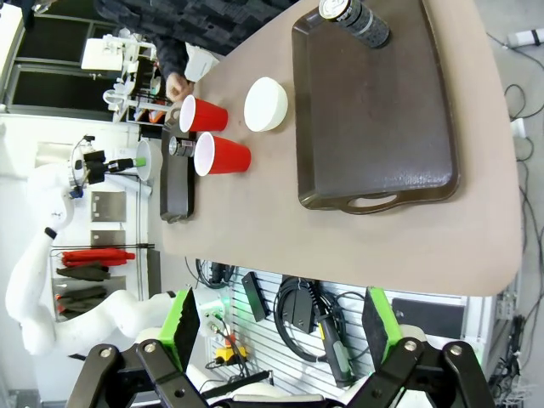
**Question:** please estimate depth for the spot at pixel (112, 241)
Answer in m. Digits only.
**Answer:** 3.77

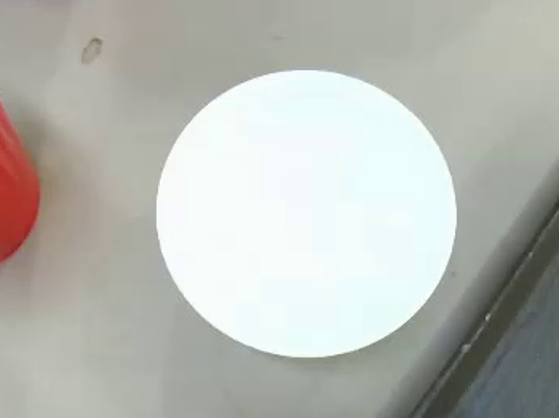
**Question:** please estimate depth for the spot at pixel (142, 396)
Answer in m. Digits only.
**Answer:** 0.24

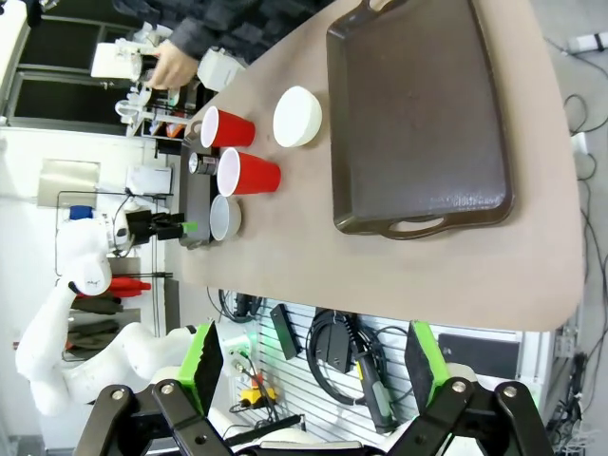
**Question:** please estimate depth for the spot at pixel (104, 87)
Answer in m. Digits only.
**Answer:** 3.33

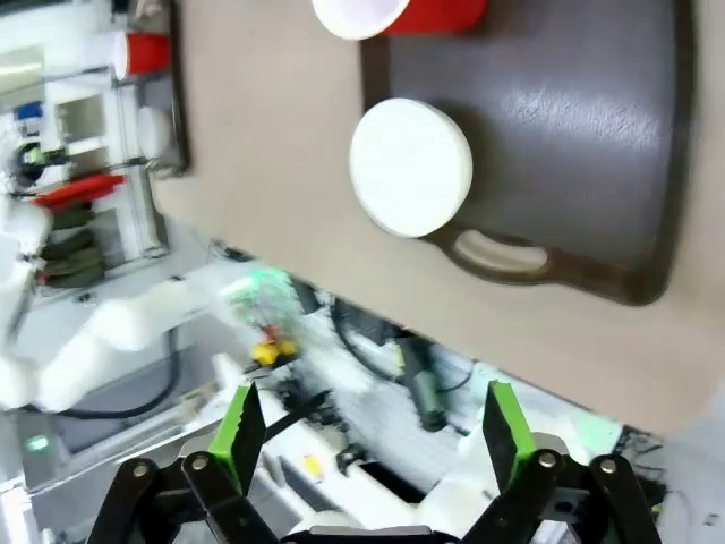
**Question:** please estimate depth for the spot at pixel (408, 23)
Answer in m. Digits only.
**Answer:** 0.22

